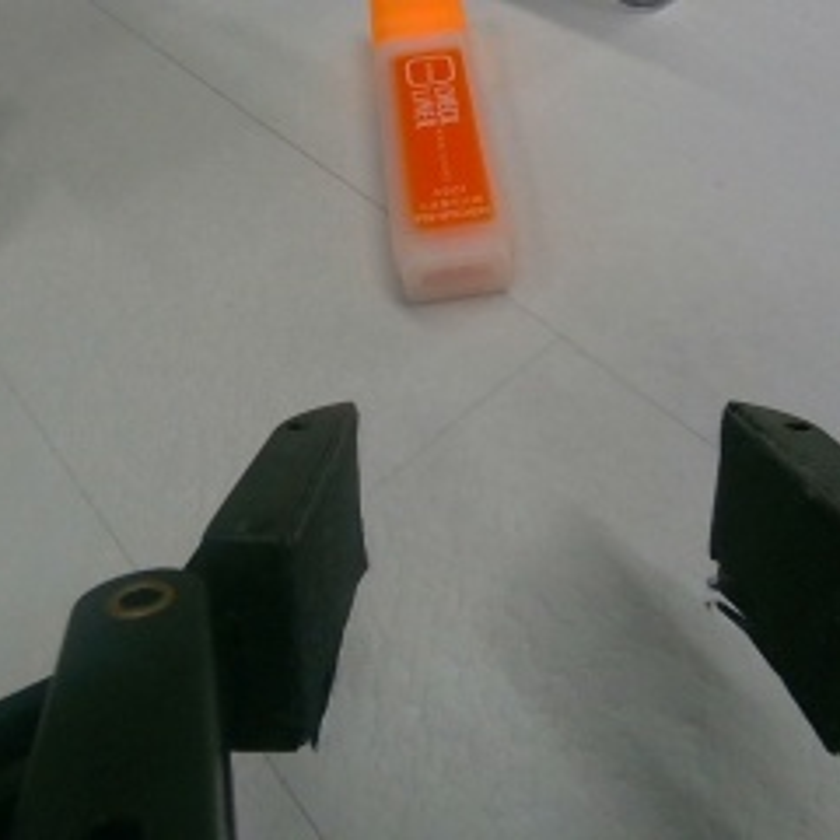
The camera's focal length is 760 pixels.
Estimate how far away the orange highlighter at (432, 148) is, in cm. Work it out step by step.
Actual size ≈ 2.3 cm
Edges: (387, 153), (488, 142)
Apparent size = √((488 - 387)² + (153 - 142)²) = 102 px
Depth = focal length · actual size / apparent size = 760 · 2.3 / 102 = 17.1 cm
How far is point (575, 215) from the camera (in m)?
0.181
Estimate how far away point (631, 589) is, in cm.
12.8
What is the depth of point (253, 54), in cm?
23.6
